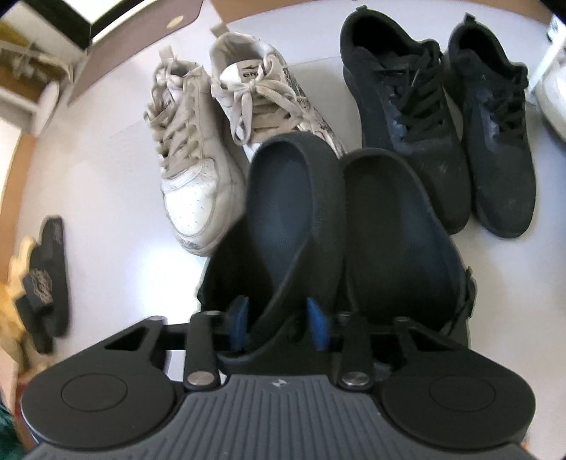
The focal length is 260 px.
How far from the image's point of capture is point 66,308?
0.378 metres

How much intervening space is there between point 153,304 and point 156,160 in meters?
0.222

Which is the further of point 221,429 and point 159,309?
point 159,309

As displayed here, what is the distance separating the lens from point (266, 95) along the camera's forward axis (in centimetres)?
21.4

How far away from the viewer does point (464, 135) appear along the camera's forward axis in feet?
0.712

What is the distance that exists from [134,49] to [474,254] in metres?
0.898

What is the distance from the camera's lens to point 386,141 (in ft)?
0.742

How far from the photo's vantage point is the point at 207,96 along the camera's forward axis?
26.7cm

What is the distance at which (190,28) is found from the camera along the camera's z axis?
0.458m

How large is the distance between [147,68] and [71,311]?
1.841ft

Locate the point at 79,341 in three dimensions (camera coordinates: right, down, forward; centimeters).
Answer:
(-38.4, 19.5, 36.7)

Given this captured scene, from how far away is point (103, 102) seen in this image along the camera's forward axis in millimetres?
497

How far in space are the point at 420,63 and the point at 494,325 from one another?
0.908 ft

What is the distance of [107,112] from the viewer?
475mm

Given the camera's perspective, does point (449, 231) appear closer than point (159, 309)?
Yes

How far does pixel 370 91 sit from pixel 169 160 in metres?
0.229

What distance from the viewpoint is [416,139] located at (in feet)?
0.677

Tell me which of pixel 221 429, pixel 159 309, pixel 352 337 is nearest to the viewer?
pixel 221 429

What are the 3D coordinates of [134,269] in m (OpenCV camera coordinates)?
(-0.215, 0.043, 0.347)

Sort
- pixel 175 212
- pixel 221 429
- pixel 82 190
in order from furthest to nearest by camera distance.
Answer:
pixel 82 190 → pixel 175 212 → pixel 221 429

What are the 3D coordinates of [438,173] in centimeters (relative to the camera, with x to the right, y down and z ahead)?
(14.7, -6.1, 20.5)

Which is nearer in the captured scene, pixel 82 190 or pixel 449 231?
pixel 449 231

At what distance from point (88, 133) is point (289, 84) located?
0.553 metres
